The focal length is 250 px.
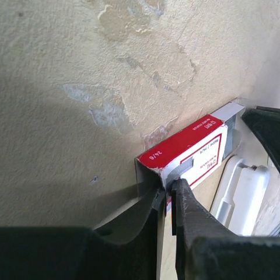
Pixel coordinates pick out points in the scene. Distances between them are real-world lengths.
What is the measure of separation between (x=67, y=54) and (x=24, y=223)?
6.5 cm

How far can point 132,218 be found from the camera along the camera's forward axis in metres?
0.088

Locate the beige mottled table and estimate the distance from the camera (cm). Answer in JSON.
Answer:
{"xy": [22, 87], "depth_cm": 8.6}

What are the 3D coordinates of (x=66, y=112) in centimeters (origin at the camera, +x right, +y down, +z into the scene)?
(-2.7, -1.0, 9.9)

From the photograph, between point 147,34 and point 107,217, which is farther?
point 107,217

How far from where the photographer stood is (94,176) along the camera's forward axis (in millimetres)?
120

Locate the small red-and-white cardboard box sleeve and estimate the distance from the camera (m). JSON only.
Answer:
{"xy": [187, 147], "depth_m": 0.140}

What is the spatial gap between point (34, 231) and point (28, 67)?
63 millimetres

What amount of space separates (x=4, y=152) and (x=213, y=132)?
0.110m

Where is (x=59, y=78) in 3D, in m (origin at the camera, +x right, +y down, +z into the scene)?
(-0.027, -0.021, 0.093)

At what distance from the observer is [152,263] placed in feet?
0.285

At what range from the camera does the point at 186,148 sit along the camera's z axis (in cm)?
14.0

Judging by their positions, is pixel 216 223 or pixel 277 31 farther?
pixel 277 31

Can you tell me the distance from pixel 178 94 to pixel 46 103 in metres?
0.073

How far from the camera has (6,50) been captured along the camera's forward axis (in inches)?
3.13

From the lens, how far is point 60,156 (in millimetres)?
104

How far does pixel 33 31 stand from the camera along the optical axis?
82 mm

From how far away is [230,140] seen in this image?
0.646ft

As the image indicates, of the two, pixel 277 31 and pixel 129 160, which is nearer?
pixel 129 160
